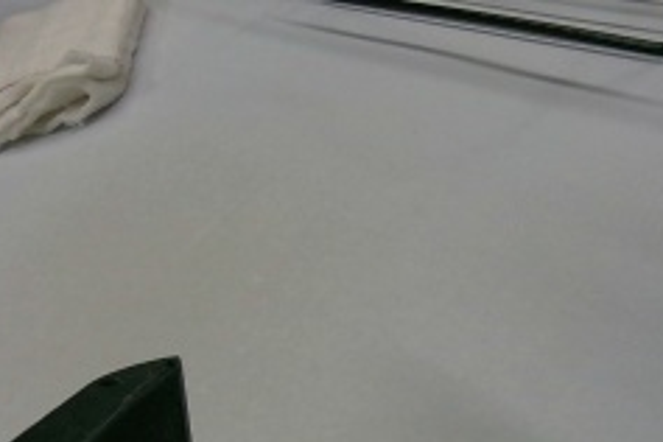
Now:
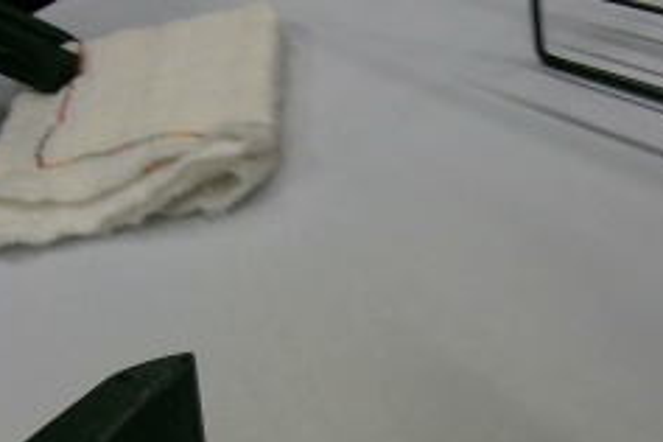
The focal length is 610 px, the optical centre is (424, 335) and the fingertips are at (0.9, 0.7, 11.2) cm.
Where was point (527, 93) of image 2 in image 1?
[311, 19]
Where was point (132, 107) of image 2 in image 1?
[17, 59]
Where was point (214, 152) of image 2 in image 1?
[64, 72]
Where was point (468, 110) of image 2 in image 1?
[265, 35]
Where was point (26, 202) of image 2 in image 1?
out of view
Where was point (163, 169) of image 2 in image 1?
[30, 92]
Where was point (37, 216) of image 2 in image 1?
out of view
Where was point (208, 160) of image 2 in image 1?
[61, 79]
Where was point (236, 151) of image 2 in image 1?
[81, 71]
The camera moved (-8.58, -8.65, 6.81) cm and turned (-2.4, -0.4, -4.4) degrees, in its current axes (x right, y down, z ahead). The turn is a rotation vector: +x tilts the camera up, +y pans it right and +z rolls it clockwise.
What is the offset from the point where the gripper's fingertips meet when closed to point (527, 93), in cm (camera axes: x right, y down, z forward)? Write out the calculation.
Same point in image 1: (311, 19)
Lens distortion: small
Without the rotation = (311, 19) rotated by (2.4, 0.4, 4.4) degrees = (339, -22)
Shift in x = 339 - 527 = -188 px
Pixels from centre = 339 - 424 = -85 px
Depth = (focal length * move right - pixels from centre * move ahead) / shift = (610 * (-8.58) - (-85) * 6.81) / (-188) = (-5233.8 - (-578.85)) / (-188) = -4654.95 / (-188) = 24.8 cm
Right of the camera = (x - centre x) * depth / focal length = (527 - 424) * 24.8 / 610 = 4.2 cm
Down from the camera = (y - centre y) * depth / focal length = (93 - 335) * 24.8 / 610 = -9.8 cm
From the fingertips = (right, down, depth) - fingertips = (4.2, -9.8, 24.8) - (0.9, 0.7, 11.2) = (3.3, -10.5, 13.6) cm
Would the fingertips close on that exact spot? no
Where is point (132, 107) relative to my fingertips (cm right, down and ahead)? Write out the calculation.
Same point in image 1: (17, 59)
Lens distortion: small
Without the rotation = (17, 59) rotated by (2.4, 0.4, 4.4) degrees = (38, -2)
Shift in y = -2 - 107 = -109 px
Pixels from centre = -2 - 335 = -337 px
Depth = (focal length * move down - pixels from centre * move ahead) / shift = (610 * (-8.65) - (-337) * 6.81) / (-109) = (-5276.5 - (-2294.97)) / (-109) = -2981.53 / (-109) = 27.4 cm
Right of the camera = (x - centre x) * depth / focal length = (132 - 424) * 27.4 / 610 = -13.1 cm
Down from the camera = (y - centre y) * depth / focal length = (107 - 335) * 27.4 / 610 = -10.2 cm
From the fingertips = (right, down, depth) - fingertips = (-13.1, -10.2, 27.4) - (0.9, 0.7, 11.2) = (-14.0, -10.9, 16.2) cm
Would the fingertips close on that exact spot? no
